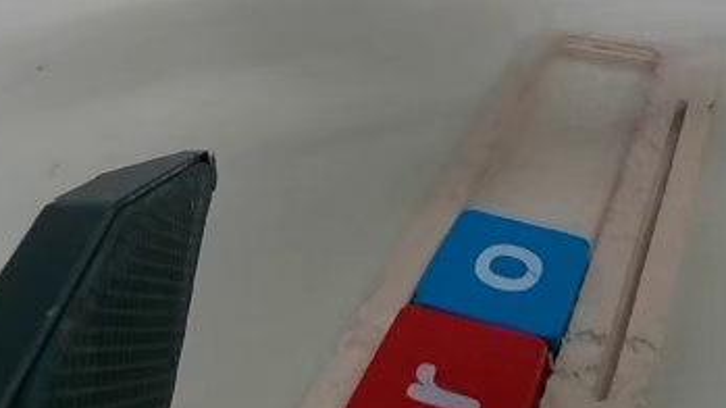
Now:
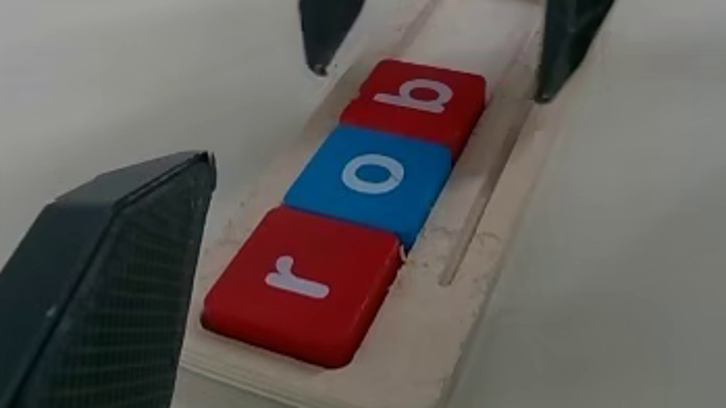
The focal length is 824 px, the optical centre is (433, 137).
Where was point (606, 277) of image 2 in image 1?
out of view
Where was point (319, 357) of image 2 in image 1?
out of view
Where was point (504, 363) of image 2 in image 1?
out of view
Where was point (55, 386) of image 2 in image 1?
on the gripper
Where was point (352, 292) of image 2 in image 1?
out of view
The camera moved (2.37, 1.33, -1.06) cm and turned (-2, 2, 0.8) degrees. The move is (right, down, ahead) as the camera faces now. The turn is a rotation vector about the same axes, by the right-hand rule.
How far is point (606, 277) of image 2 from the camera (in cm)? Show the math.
In image 1: out of view, so can't triangulate
Depth ≈ 18.3 cm
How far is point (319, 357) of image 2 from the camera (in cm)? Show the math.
In image 1: out of view, so can't triangulate
Depth ≈ 14.8 cm
